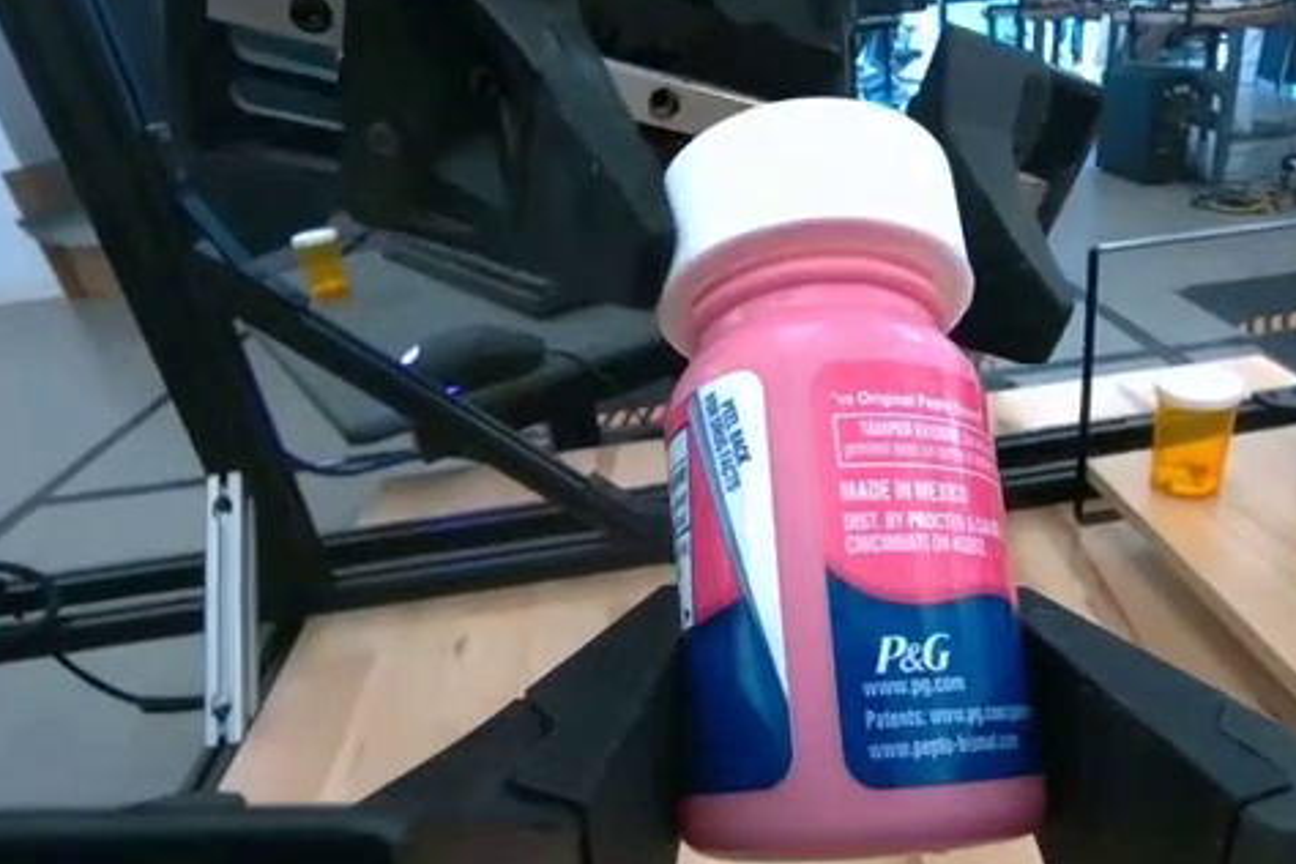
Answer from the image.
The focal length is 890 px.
<question>teleop here, will the pink bottle fit between the pads at 60 mm open? (yes/no)</question>
<answer>Yes.</answer>
<question>Give me a length estimate for the pink bottle.</question>
<answer>79 mm.</answer>
<question>How far away from the viewer does the pink bottle sit?</question>
<answer>79 mm.</answer>
